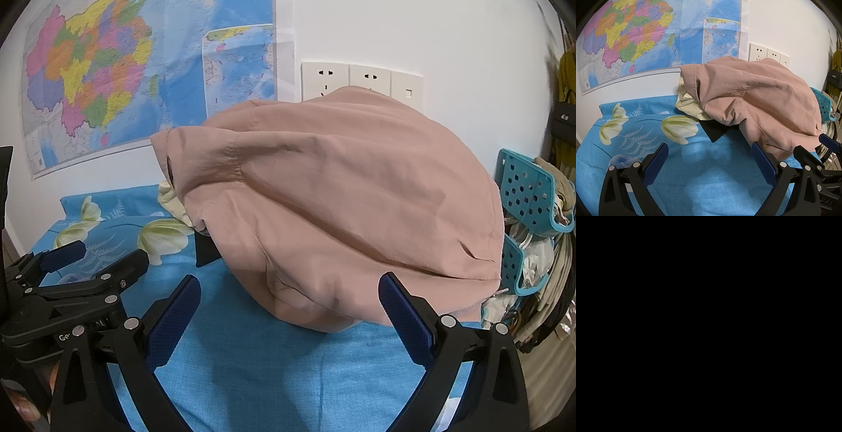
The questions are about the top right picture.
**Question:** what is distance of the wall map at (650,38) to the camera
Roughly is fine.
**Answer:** 0.24 m.

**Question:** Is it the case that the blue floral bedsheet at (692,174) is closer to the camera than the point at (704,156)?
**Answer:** Yep.

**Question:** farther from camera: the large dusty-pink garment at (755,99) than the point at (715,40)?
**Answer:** Nope.

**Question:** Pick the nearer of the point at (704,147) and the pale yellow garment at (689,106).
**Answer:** The point at (704,147).

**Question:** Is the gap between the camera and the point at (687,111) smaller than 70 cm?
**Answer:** Yep.

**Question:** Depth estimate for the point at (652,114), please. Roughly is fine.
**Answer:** 0.36 m.

